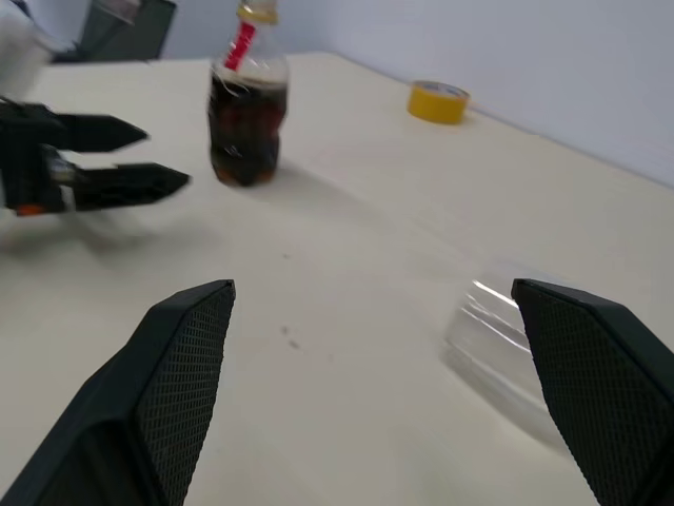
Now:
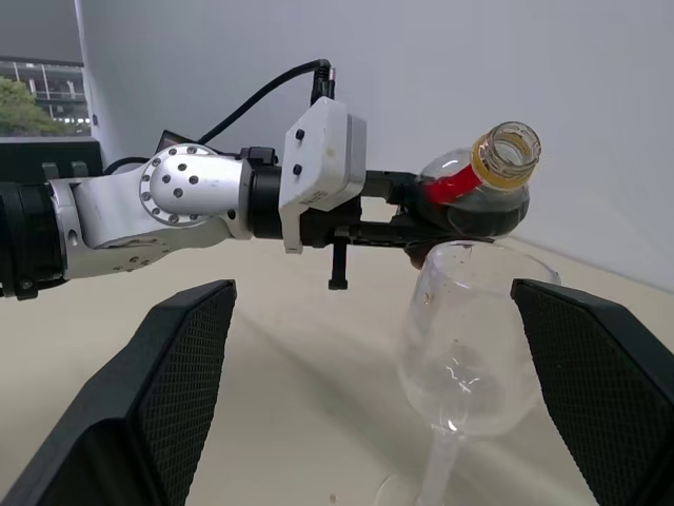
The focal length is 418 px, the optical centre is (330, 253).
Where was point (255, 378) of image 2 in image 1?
[201, 228]
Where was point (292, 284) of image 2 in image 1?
hidden
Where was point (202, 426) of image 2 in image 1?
on the gripper
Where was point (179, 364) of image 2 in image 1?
on the gripper
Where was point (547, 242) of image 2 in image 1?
[522, 122]
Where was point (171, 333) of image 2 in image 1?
on the gripper
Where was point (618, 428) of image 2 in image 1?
on the gripper
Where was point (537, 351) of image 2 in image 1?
on the gripper
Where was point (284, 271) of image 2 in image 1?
hidden
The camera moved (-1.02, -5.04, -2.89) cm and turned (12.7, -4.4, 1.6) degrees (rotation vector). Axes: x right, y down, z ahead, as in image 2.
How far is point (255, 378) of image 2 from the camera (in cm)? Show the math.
Match in image 1: (201, 228)
Lens distortion: small
Corrected for the turn = (201, 228) rotated by (-12.7, 4.4, -1.6) degrees = (235, 324)
Parallax in y = 324 − 378 = -54 px
Pixels from centre = 324 − 253 = 71 px
Depth = (focal length × move down − pixels from centre × move ahead) / parallax = (418 × (-5.04) − 71 × (-2.89)) / (-54) = (-2106.72 − (-205.19)) / (-54) = -1901.53 / (-54) = 35.2 cm
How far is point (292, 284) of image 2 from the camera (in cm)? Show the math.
Match in image 1: hidden, so can't triangulate
Depth by eye ≈ 48.5 cm
